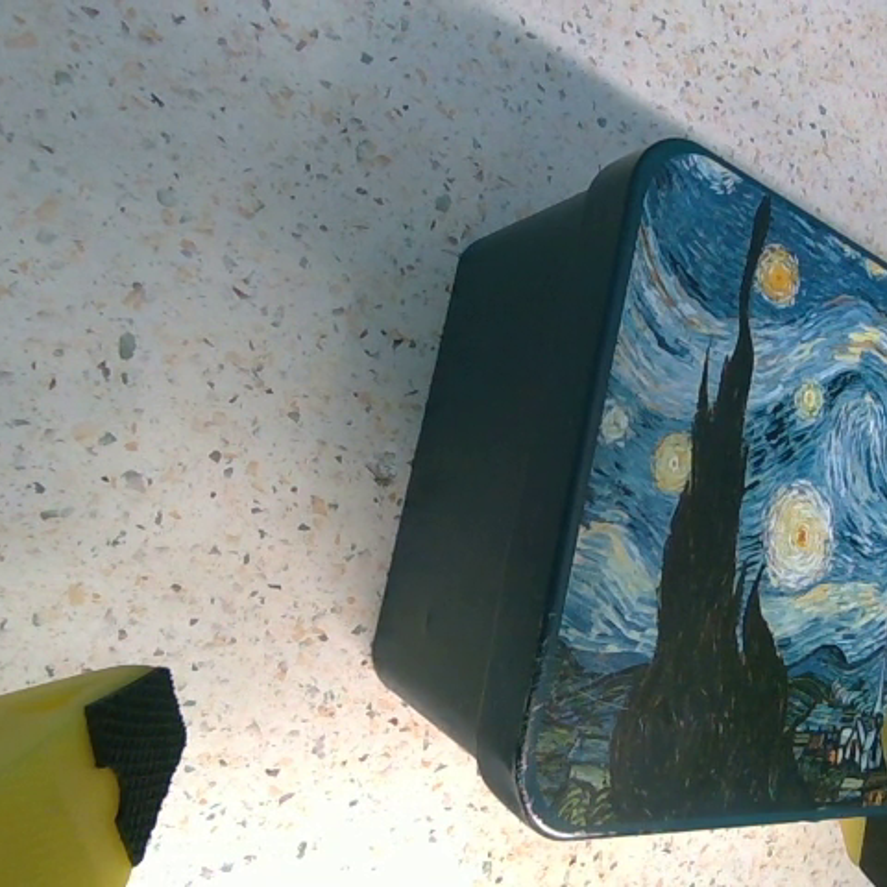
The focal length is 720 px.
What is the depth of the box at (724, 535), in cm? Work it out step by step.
Real size ≈ 12.7 cm
Edge pixels: (661, 830), (795, 207)
Size in pixels = sqrt((795 - 661)^2 + (830 - 207)^2) = 637 px
Depth = focal length * real size / size in pixels = 720 * 12.7 / 637 = 14.4 cm
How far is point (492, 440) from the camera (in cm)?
15.1
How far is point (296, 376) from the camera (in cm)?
17.1
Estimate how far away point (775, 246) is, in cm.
14.7
